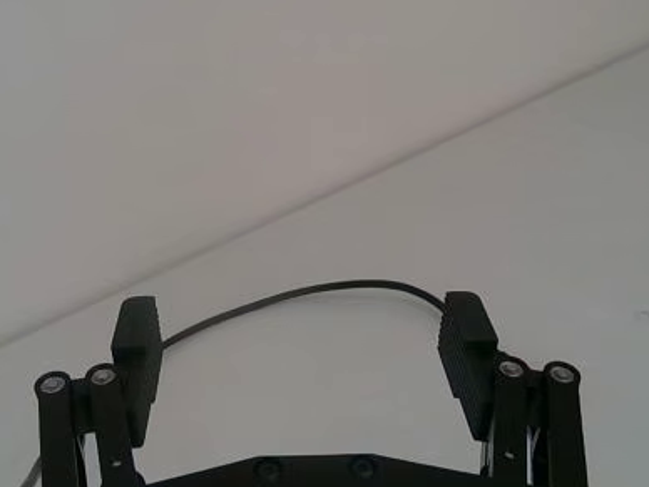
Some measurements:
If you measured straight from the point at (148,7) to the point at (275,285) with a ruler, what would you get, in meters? 0.196 m
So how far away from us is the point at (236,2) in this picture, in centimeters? 43.1 cm
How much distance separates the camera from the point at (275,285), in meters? 0.453 m
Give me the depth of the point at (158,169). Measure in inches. 17.1 in
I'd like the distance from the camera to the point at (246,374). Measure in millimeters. 381 mm
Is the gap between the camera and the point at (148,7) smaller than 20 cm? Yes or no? No
